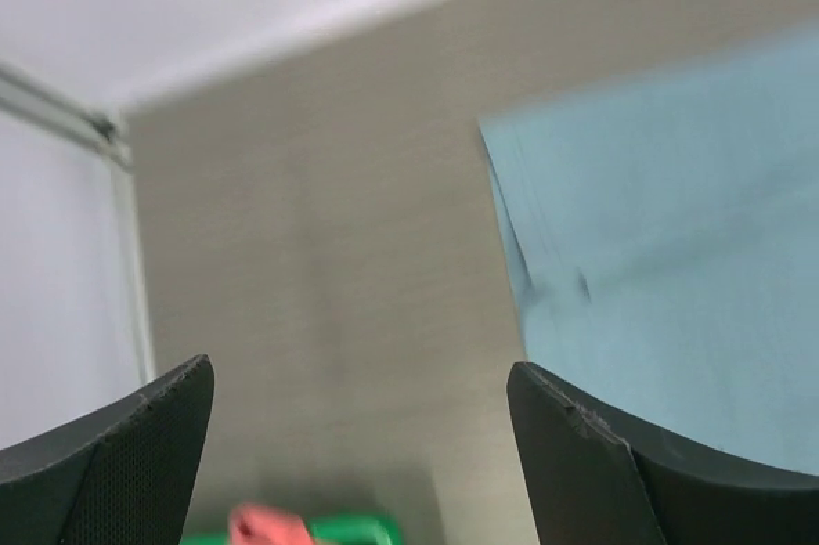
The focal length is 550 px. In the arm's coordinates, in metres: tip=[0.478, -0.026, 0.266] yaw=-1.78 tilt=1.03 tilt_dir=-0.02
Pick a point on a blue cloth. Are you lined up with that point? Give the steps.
Blue cloth: at (657, 195)
Spot straight below the gripper: (474, 367)
Error right in the picture: about 0.125 m
Error up in the picture: about 0.113 m
Picture right, in the arm's axes = (cos(yaw), sin(yaw)) = (cos(-1.78), sin(-1.78)) = (-0.208, -0.978)
Picture up, in the arm's axes = (-sin(yaw), cos(yaw)) = (0.978, -0.208)
Move = error right * picture right + error up * picture up = 0.125 * (-0.208, -0.978) + 0.113 * (0.978, -0.208) = (0.085, -0.146) m
New position = tip + move = (0.478, -0.026) + (0.085, -0.146) = (0.563, -0.172) m
Length of the move = sqrt(0.085^2 + (-0.146)^2) = 0.169 m
Lined up (within 0.02 m)? 0.169 >= 0.02, so no
